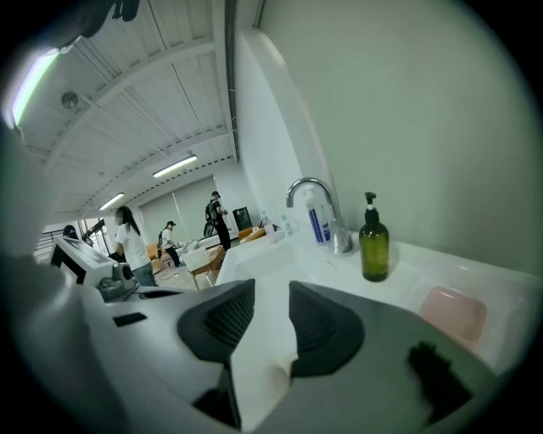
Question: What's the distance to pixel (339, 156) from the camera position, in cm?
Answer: 52.8 centimeters.

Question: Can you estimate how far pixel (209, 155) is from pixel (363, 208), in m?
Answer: Approximately 4.254 meters.

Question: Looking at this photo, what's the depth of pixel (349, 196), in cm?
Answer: It's roughly 55.9 centimeters from the lens.

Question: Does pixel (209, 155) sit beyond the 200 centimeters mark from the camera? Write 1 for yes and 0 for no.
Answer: 1

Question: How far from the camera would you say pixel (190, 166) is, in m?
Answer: Maybe 3.513 meters.

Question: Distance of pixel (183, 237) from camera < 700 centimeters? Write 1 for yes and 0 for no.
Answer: 1

